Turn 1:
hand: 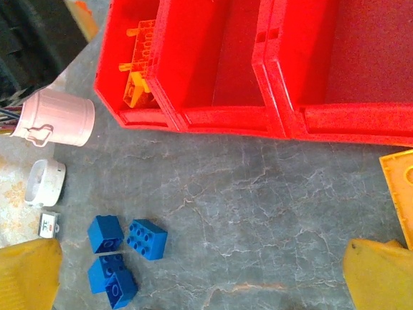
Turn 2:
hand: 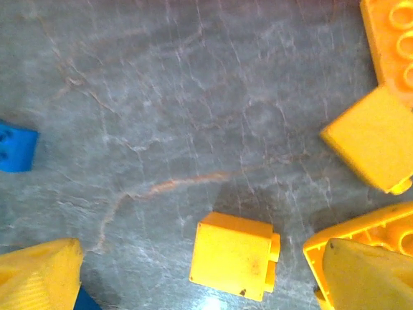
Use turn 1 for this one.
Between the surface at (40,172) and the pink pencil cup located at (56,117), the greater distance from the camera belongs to the surface at (40,172).
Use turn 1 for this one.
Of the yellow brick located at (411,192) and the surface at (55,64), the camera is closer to the yellow brick located at (411,192).
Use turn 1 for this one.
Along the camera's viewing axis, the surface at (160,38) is 9.9 inches out.
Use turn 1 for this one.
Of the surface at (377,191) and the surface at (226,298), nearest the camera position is the surface at (377,191).
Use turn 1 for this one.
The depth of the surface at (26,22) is 7.5 inches.
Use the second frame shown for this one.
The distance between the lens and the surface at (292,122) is 6.5 inches.
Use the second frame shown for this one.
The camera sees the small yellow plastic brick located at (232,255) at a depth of 5.6 inches.
